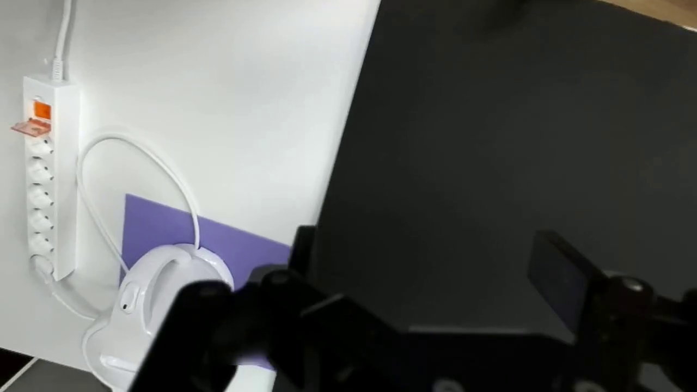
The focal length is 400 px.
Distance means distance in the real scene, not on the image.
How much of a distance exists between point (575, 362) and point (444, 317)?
23.68 inches

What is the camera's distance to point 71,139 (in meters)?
0.582

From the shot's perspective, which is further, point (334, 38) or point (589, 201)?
point (589, 201)

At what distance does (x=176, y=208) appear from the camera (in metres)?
0.619

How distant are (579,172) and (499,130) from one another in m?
0.125

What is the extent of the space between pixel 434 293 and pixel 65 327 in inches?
26.57

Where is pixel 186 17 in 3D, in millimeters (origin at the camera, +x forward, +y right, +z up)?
(509, -208, 230)

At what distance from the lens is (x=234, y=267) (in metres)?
0.650

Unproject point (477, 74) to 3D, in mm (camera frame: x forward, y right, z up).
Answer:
(499, 159, 154)

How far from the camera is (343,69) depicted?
0.515 m

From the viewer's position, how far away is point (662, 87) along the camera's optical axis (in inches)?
19.06

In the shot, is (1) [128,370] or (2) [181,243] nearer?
(1) [128,370]

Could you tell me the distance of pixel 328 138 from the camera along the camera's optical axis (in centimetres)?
55.1

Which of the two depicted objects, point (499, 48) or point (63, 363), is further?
point (63, 363)

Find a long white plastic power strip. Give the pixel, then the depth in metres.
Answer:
(61, 179), 0.595 metres

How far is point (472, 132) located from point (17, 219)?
0.728 meters

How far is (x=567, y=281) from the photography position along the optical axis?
5.30 inches

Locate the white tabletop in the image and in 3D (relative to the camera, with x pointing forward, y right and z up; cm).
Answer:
(234, 108), at (54.9, -15.9, 12.2)

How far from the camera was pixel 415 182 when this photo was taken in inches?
22.12
